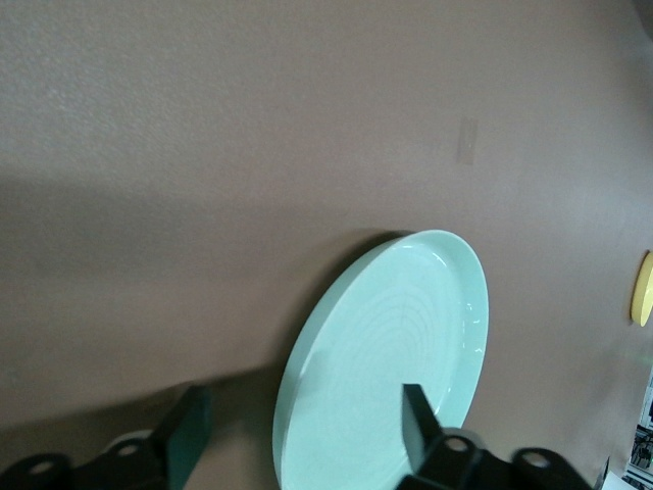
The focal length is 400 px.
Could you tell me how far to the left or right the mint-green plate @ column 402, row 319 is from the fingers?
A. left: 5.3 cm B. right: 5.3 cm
B

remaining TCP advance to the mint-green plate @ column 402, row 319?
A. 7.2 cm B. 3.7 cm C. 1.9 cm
A

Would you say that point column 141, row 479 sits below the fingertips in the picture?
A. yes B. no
A

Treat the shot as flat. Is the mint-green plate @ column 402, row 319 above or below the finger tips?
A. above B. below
A

